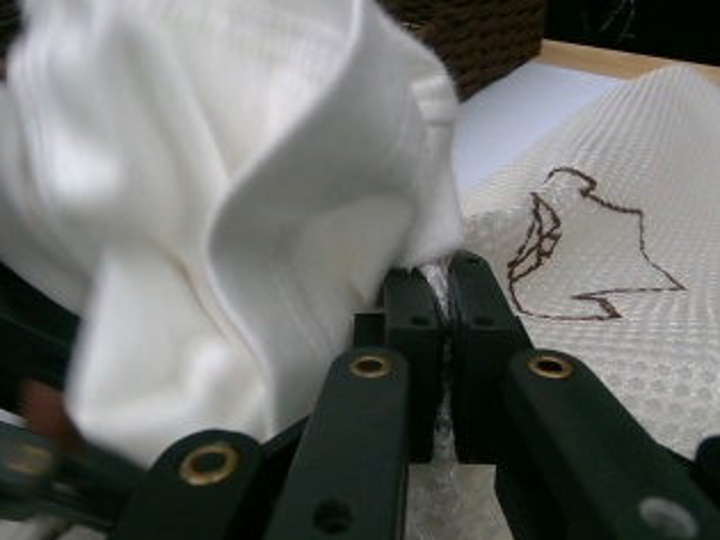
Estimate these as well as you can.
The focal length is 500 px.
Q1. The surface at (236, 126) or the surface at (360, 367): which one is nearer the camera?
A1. the surface at (360, 367)

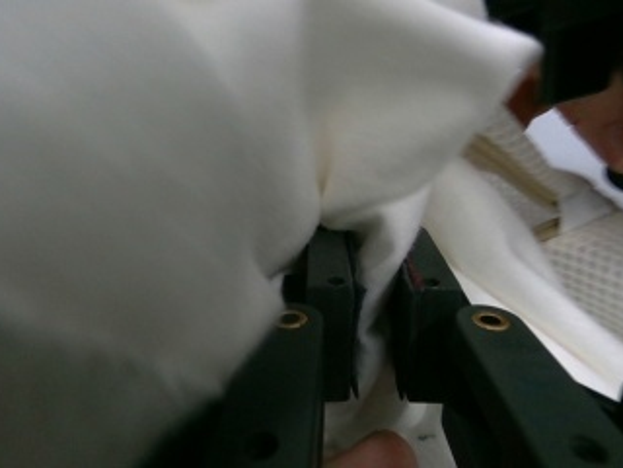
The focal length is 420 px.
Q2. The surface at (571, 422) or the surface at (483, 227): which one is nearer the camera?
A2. the surface at (571, 422)

